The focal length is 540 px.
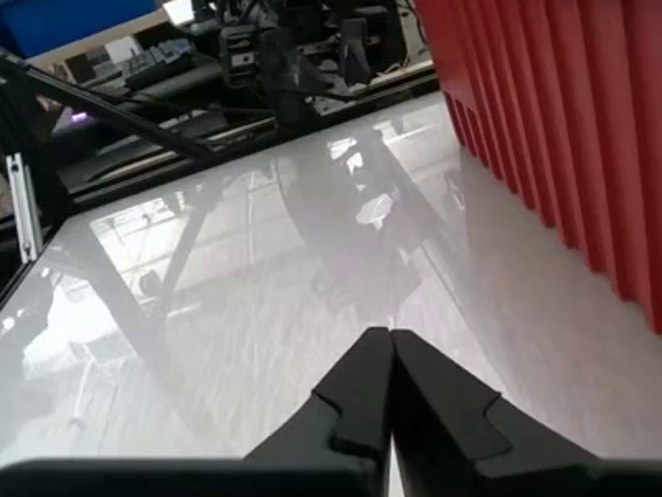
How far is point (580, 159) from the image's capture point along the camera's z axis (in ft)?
0.922

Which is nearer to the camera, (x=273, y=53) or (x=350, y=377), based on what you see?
(x=350, y=377)

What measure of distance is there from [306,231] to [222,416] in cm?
20.1

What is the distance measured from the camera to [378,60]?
1.911 ft

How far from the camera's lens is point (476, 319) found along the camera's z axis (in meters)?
0.324

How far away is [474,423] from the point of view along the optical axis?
66 mm

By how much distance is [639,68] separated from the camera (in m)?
0.197

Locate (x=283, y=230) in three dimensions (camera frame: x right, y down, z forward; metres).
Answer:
(-0.044, -0.017, 0.496)

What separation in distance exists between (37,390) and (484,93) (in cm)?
39.8

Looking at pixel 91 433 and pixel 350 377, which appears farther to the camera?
pixel 91 433

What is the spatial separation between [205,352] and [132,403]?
58 millimetres

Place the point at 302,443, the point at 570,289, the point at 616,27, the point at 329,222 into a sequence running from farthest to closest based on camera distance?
the point at 329,222 > the point at 570,289 > the point at 616,27 > the point at 302,443

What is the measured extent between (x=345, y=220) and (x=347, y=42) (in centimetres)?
20.0

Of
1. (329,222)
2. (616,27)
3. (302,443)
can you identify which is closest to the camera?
(302,443)

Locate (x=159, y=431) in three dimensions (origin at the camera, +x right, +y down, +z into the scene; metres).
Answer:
(-0.106, 0.113, 0.327)

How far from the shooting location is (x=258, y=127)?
744mm

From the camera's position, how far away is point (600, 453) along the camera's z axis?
232 mm

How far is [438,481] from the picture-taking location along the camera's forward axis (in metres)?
0.072

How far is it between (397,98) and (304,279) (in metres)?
0.385

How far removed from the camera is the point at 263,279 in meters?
0.435

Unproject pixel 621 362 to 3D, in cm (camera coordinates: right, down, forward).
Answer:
(14.8, 5.8, 26.8)

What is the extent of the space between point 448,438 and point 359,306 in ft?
0.997

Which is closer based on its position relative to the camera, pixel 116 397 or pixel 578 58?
pixel 578 58
